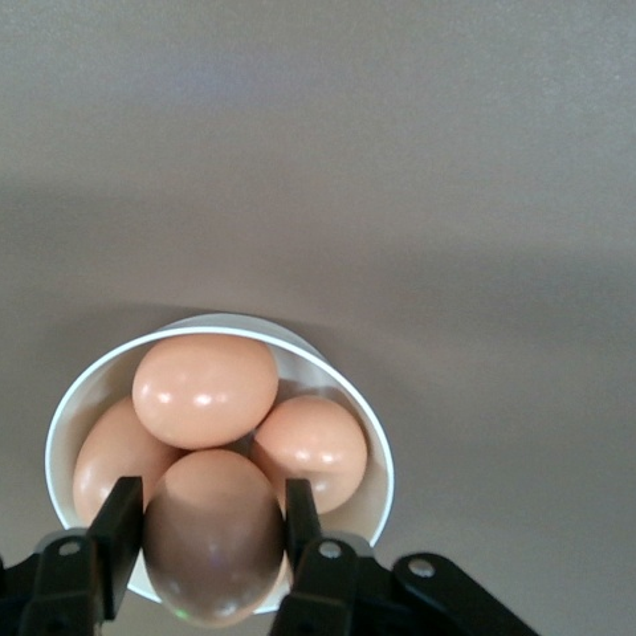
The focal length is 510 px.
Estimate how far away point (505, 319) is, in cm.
19.4
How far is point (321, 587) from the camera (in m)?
0.102
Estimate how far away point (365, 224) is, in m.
0.185
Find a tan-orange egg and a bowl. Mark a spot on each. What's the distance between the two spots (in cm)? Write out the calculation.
Tan-orange egg: pixel (309, 437), depth ≈ 17.3 cm
Bowl: pixel (306, 374), depth ≈ 19.3 cm
Difference across the image ≈ 2.0 cm
Depth difference = 19.3 - 17.3 = 2.0 cm
Total distance = √(difference across the image² + depth difference²) = √(2.0² + 2.0²) = 2.8 cm
